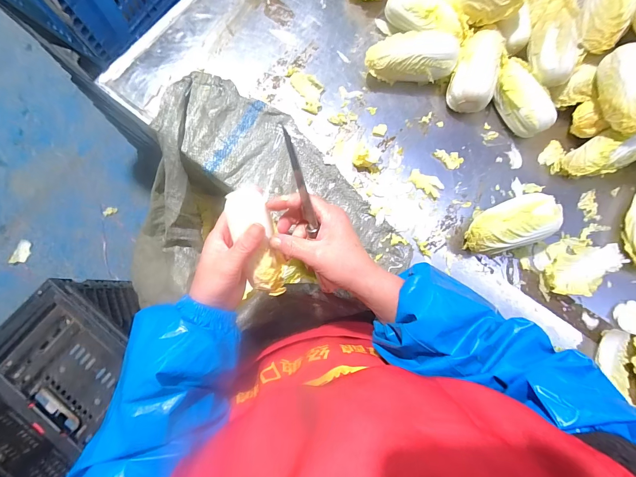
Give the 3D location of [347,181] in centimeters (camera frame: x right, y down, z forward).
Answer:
(4.8, -9.5, 53.5)

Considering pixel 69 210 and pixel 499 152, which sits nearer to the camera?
pixel 499 152

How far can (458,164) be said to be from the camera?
55.2cm

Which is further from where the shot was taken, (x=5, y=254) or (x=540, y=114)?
(x=5, y=254)

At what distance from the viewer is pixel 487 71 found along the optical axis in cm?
51.2

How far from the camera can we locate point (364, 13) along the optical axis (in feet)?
1.881

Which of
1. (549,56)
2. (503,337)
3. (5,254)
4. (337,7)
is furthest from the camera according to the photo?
(5,254)

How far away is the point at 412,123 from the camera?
0.559 m

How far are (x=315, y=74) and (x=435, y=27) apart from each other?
0.210 metres

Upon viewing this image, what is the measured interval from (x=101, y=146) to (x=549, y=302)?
144.4cm

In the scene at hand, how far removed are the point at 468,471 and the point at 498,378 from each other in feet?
0.408

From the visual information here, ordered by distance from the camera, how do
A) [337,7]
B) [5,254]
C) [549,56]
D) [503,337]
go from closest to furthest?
[503,337] → [549,56] → [337,7] → [5,254]

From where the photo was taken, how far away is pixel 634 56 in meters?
0.466

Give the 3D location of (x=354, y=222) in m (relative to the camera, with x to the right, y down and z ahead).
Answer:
(0.060, -0.026, 0.521)

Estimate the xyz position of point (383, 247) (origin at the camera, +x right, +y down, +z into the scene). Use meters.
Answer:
(0.107, 0.014, 0.523)

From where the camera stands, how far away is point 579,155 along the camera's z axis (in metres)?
0.530

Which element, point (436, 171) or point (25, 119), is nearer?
point (436, 171)

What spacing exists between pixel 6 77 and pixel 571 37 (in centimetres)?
170.8

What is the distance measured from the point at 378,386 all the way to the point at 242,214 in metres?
0.217

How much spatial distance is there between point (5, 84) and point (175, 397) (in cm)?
153.7

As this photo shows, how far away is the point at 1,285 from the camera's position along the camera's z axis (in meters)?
1.140

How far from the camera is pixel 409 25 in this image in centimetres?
53.8

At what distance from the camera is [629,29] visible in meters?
0.488
